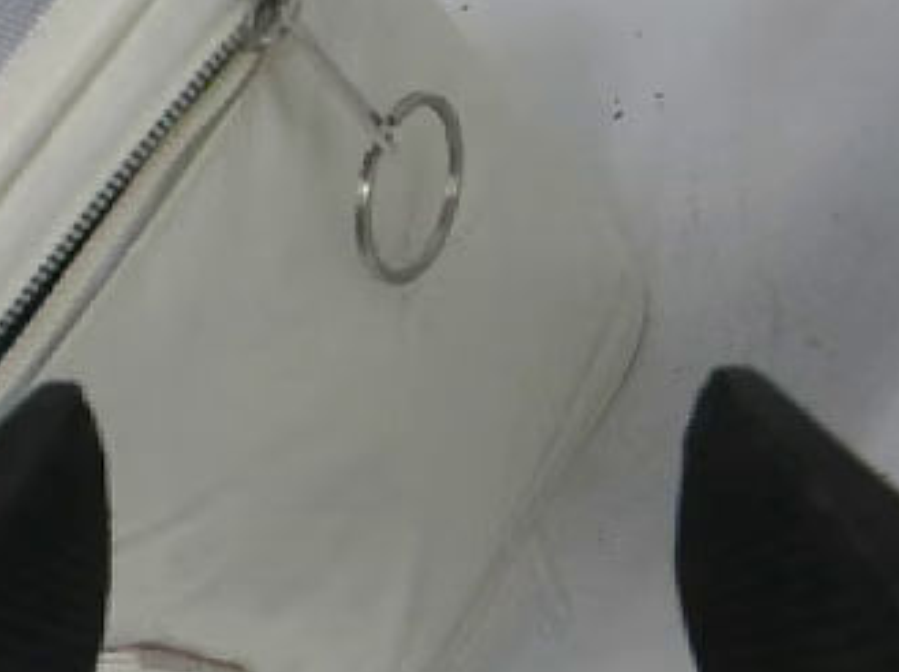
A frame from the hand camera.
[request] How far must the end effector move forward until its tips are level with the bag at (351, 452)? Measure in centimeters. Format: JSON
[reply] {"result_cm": 10.5}
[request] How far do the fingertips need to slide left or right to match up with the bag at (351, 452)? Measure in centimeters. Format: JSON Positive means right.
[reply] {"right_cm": -0.6}
